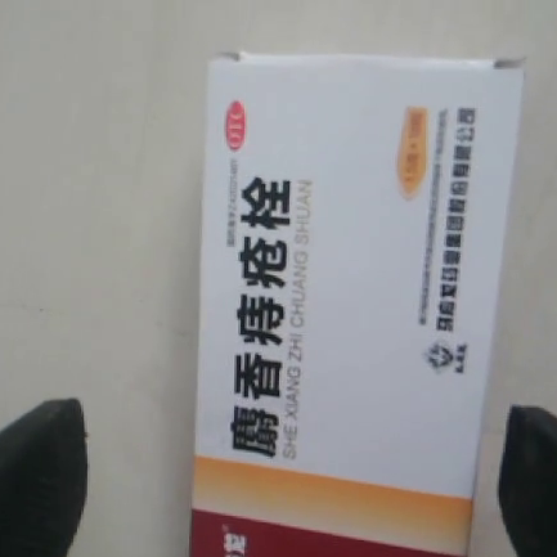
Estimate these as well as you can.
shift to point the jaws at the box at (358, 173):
10 millimeters right, 49 millimeters up
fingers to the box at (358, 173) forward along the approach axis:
17 millimeters
